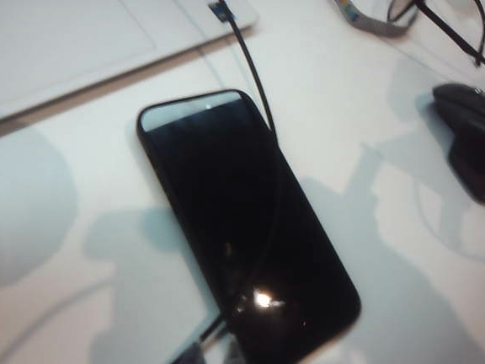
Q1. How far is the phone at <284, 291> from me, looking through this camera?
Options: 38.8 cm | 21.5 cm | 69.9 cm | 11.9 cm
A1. 21.5 cm

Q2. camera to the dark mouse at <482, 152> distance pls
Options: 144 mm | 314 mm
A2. 314 mm

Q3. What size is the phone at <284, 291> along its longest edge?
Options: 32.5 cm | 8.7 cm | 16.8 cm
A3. 16.8 cm

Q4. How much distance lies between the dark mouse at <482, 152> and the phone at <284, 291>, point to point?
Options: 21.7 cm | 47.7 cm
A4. 21.7 cm

